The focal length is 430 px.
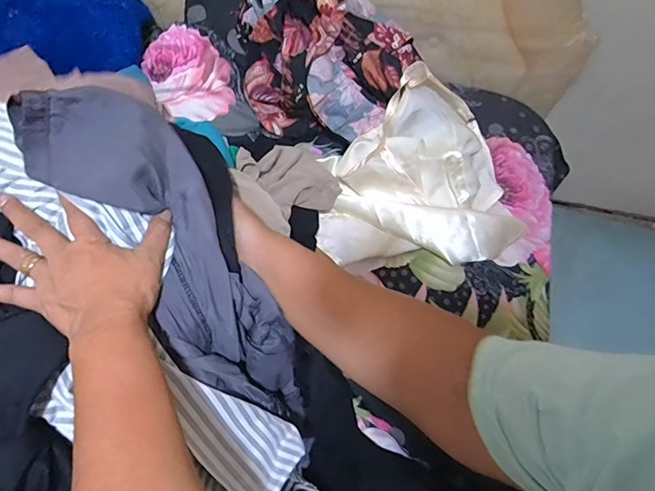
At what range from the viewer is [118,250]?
0.351 m

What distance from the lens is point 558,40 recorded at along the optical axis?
0.797m

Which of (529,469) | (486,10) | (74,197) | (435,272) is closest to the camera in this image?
(529,469)

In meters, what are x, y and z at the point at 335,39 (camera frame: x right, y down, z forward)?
(0.009, -0.293, 0.616)

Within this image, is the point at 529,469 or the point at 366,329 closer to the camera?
the point at 529,469

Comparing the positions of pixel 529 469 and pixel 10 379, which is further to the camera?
pixel 10 379

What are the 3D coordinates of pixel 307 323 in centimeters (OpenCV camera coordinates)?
(-1.9, 7.1, 39.2)

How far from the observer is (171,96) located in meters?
0.671

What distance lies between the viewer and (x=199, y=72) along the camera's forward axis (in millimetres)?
665

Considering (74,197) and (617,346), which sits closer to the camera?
(74,197)

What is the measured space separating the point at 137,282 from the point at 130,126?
0.444 feet

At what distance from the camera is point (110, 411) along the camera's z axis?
0.858 ft

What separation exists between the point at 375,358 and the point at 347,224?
366 millimetres

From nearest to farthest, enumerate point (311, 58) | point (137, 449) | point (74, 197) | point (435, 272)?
point (137, 449), point (74, 197), point (311, 58), point (435, 272)

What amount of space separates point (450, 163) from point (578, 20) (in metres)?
0.368

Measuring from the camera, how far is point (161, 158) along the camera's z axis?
37.8 cm

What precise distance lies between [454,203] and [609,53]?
2.032 ft

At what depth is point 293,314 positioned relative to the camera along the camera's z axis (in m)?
0.397

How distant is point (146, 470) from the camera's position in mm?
239

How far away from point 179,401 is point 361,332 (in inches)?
6.60

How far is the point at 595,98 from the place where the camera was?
1.163 meters

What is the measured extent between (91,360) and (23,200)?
18.2 centimetres

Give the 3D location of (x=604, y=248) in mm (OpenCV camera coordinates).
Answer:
(870, 9, 1439)
